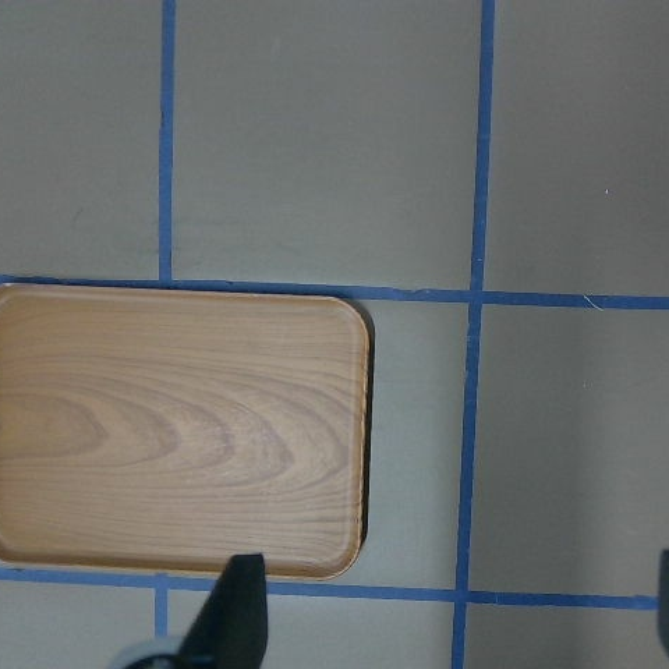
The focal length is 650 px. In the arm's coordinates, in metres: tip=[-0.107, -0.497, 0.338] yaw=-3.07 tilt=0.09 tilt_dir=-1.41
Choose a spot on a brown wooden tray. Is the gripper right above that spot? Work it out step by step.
Brown wooden tray: pixel (167, 434)
Going straight down, the gripper lands at: (431, 399)
Error right in the image ≈ -0.210 m
Error up in the image ≈ -0.023 m
Image right, in the arm's axes = (cos(yaw), sin(yaw)) = (cos(-3.07), sin(-3.07)) = (-0.997, -0.072)
Image up, in the arm's axes = (-sin(yaw), cos(yaw)) = (0.072, -0.997)
Move = error right · image right + error up · image up = -0.210 · (-0.997, -0.072) + (-0.023) · (0.072, -0.997) = (0.208, 0.038) m
Goal = tip + move = (-0.107, -0.497) + (0.208, 0.038) = (0.101, -0.459) m
Length of the move = √(0.208² + 0.038²) = 0.211 m
Lined up (within 0.02 m)? 0.211 ≥ 0.02, so no
